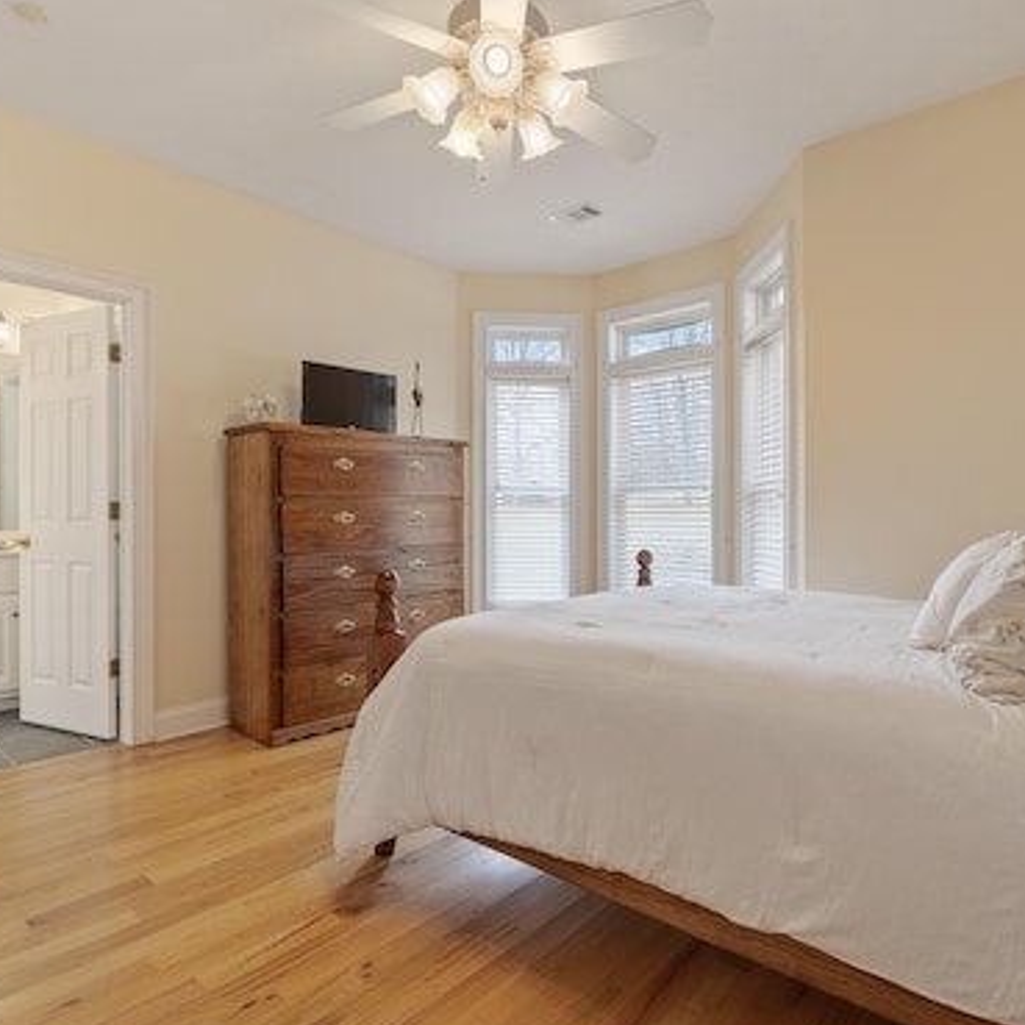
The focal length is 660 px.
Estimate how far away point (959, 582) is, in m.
1.628
